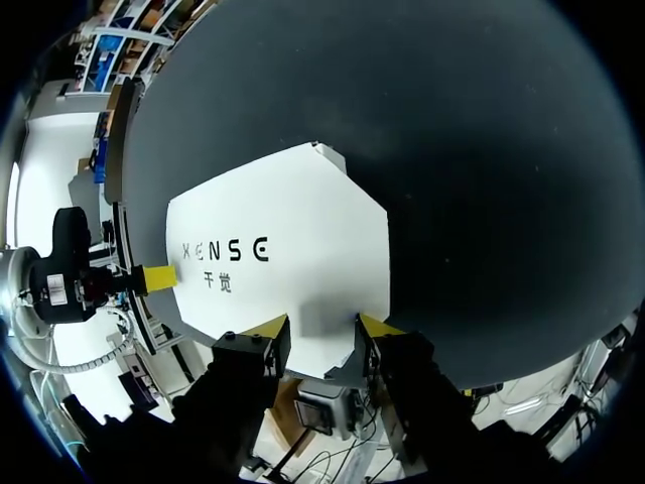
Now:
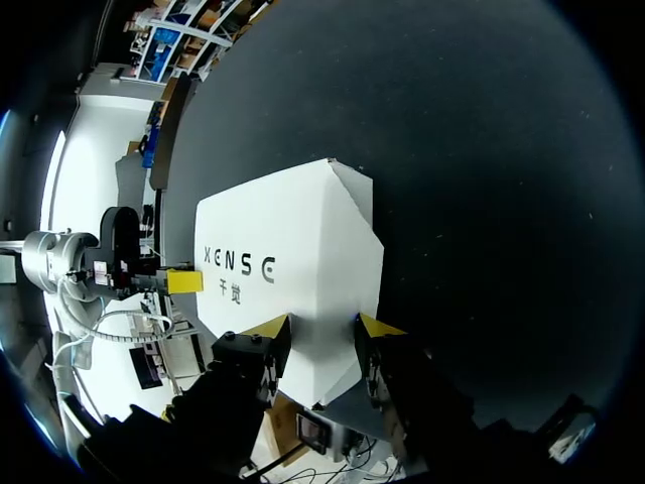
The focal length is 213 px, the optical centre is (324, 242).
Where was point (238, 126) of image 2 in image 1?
[201, 121]
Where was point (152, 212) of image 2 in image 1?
[112, 227]
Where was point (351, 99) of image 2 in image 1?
[326, 85]
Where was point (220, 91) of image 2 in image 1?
[174, 88]
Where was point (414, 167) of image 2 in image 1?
[395, 146]
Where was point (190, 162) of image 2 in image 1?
[149, 166]
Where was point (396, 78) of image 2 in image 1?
[370, 65]
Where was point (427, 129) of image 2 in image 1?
[403, 111]
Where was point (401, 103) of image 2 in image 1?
[377, 88]
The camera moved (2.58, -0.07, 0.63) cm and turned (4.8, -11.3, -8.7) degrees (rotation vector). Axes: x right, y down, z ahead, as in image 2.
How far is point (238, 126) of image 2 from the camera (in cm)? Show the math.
In image 1: (201, 121)
Lens distortion: too large to triangulate
Depth ≈ 24.0 cm
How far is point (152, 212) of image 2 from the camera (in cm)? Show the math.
In image 1: (112, 227)
Lens distortion: too large to triangulate
Depth ≈ 104.3 cm
